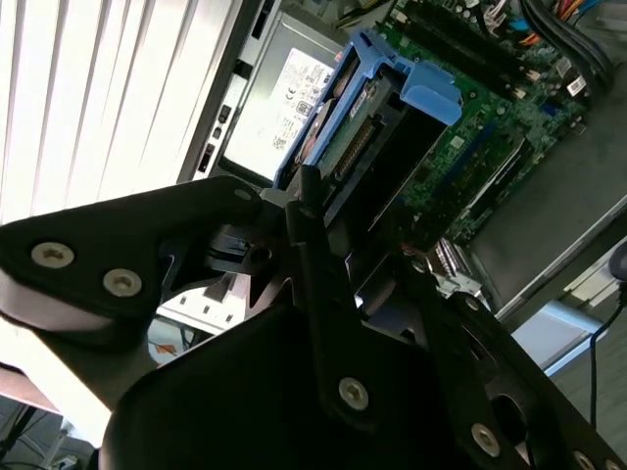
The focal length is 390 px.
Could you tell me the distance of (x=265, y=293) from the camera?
107 mm

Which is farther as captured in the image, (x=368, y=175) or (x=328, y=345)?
(x=368, y=175)

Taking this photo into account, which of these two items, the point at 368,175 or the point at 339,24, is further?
the point at 339,24

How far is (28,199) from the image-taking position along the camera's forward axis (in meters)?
0.530

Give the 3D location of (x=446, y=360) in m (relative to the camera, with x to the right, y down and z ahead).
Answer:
(0.029, 0.028, 0.084)

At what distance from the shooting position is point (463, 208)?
0.416 metres

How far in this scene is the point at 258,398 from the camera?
0.213ft

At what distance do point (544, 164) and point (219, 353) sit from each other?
1.594 feet

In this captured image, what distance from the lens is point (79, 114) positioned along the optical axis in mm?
463

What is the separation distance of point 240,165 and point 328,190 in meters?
0.200

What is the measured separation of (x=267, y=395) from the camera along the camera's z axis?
66mm

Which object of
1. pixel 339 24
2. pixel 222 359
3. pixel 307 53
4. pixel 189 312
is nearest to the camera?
pixel 222 359

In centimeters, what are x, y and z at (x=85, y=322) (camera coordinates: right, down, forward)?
(-3.8, 1.5, 6.4)

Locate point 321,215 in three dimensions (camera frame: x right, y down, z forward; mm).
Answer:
(3, -5, 117)

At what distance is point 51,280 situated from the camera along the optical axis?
0.064m

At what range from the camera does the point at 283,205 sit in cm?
12.1

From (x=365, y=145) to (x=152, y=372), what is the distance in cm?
9.7

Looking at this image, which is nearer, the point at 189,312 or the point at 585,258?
the point at 585,258

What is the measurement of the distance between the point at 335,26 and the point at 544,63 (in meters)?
0.220

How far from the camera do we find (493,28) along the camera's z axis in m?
0.372

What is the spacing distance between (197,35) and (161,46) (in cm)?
4.3

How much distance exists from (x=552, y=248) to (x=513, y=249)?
5.6 cm

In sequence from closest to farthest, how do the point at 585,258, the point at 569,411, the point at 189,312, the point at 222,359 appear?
the point at 222,359 → the point at 569,411 → the point at 585,258 → the point at 189,312
